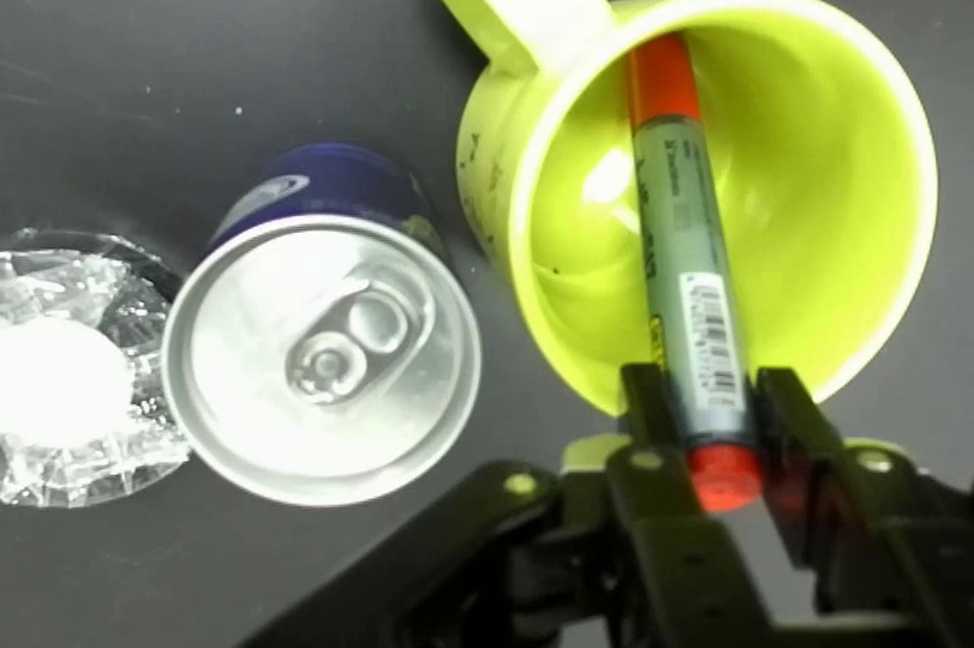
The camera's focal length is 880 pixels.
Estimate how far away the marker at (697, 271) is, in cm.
17.0
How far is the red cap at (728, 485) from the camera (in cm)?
16.0
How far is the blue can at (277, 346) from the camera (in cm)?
14.2
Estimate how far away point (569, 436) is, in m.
0.28
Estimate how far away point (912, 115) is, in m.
0.17
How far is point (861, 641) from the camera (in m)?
0.09
